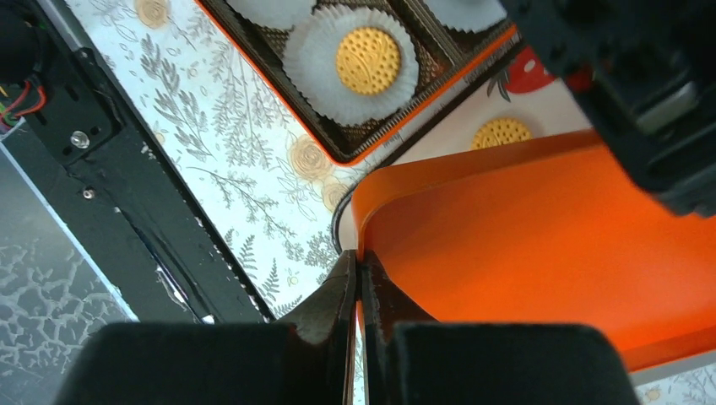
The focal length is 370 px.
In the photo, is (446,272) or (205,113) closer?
(446,272)

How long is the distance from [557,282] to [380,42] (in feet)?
0.649

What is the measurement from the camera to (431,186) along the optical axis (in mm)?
114

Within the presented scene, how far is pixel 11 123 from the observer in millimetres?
326

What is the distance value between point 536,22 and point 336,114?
204 mm

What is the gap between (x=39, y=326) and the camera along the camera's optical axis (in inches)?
14.99

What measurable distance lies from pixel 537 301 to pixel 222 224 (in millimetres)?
265

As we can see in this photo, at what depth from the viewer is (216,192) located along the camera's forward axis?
0.326 m

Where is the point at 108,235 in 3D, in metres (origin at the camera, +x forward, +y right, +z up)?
(0.344, -0.241, -0.028)

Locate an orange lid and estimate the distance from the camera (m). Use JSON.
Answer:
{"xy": [540, 229], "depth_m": 0.152}

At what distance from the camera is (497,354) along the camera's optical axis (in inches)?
1.26

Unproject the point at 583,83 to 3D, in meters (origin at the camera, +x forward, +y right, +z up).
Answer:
(0.083, 0.051, 0.028)

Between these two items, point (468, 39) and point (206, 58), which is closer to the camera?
point (468, 39)

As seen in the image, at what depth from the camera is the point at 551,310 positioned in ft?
0.616

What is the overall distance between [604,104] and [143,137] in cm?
34.7

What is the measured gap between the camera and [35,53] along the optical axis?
295 millimetres

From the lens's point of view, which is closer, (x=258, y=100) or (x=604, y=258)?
(x=604, y=258)

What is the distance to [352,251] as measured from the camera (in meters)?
0.134
